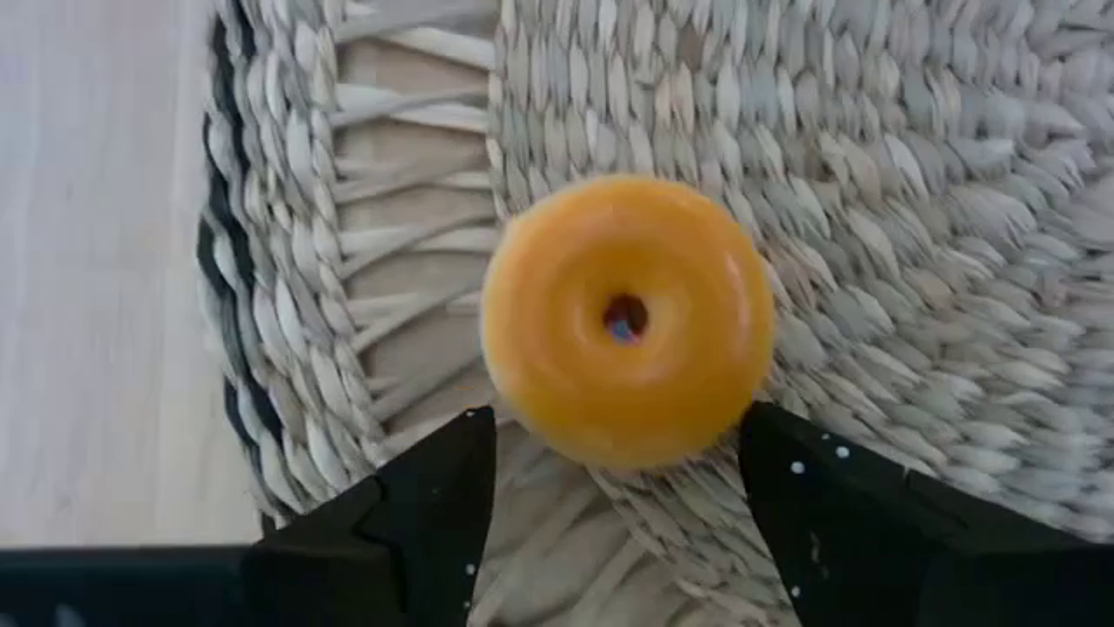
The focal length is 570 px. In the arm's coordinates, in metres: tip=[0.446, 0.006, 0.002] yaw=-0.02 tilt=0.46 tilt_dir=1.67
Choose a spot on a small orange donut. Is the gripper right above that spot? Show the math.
Small orange donut: at (629, 323)
Where the gripper would land: (613, 418)
Gap right in the picture ≈ 0.003 m
Gap up in the picture ≈ 0.016 m
Picture right, in the arm's axes = (cos(yaw), sin(yaw)) = (cos(-0.02), sin(-0.02)) = (1.000, -0.020)
Picture up, in the arm's axes = (-sin(yaw), cos(yaw)) = (0.020, 1.000)
Move = gap right × picture right + gap up × picture up = 0.003 × (1.000, -0.020) + 0.016 × (0.020, 1.000) = (0.003, 0.016) m
Goal = tip + move = (0.446, 0.006) + (0.003, 0.016) = (0.449, 0.022) m
Distance to move = √(0.003² + 0.016²) = 0.016 m
Lined up (within 0.02 m)? 0.016 < 0.02, so yes
